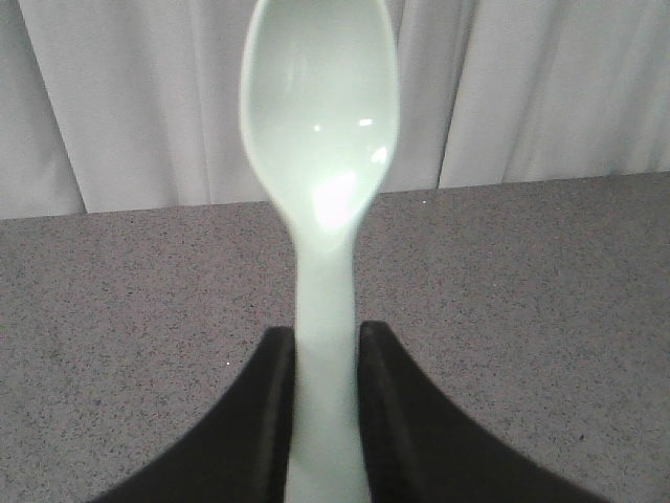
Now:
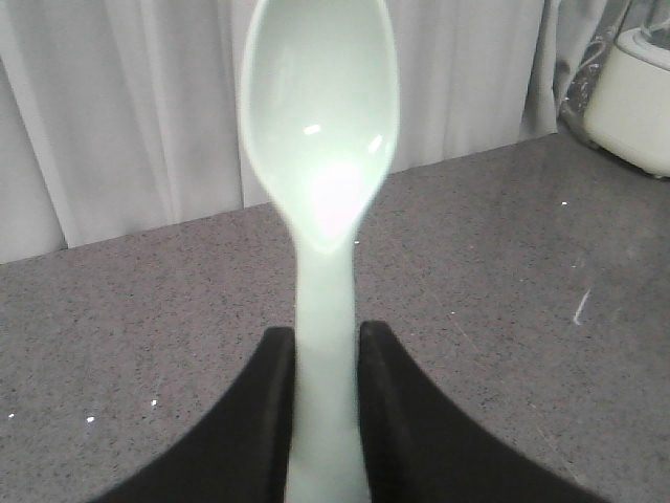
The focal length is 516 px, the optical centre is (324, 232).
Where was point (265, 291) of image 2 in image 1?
[465, 266]
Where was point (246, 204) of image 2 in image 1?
[443, 185]
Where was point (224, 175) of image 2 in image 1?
[431, 154]
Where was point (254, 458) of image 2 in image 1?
on the gripper
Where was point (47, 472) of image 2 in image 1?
hidden
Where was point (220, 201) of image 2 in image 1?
[420, 178]
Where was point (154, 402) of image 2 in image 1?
hidden
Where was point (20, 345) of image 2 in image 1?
[252, 271]
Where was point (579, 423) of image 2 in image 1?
out of view
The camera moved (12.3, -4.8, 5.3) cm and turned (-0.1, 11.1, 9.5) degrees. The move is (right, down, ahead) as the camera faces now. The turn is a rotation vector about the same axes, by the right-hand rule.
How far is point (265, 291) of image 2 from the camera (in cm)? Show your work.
Match in image 1: (465, 266)
Lens distortion: small
With the camera's turn undone = (465, 266) rotated by (0.1, -11.1, -9.5) degrees = (366, 249)
Disparity in x = 366 - 265 = 101 px
Pixels from centre = 366 - 324 = 42 px
Depth = (focal length * move right - pixels from centre * move ahead) / disparity = (516 * 12.3 - 42 * 5.3) / 101 = (6346.8 - 222.6) / 101 = 6124.2 / 101 = 60.6 cm
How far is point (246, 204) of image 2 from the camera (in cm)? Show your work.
Match in image 1: (443, 185)
Lens distortion: small
With the camera's turn undone = (443, 185) rotated by (0.1, -11.1, -9.5) degrees = (332, 175)
Disparity in x = 332 - 246 = 86 px
Pixels from centre = 332 - 324 = 8 px
Depth = (focal length * move right - pixels from centre * move ahead) / disparity = (516 * 12.3 - 8 * 5.3) / 86 = (6346.8 - 42.4) / 86 = 6304.4 / 86 = 73.3 cm
